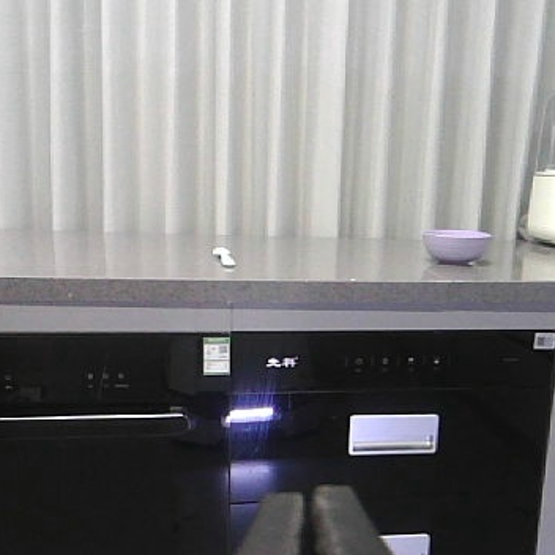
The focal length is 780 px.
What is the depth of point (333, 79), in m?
1.815
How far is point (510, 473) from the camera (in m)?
1.438
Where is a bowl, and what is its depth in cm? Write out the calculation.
Pixel: (451, 245)
Opposite edges: (426, 247), (486, 247)
Size in pixels = 486 - 426 = 60 px
Real size ≈ 11.1 cm
Distance = focal length × real size / size in pixels = 780 × 11.1 / 60 = 144.3 cm
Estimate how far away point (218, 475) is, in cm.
134.5
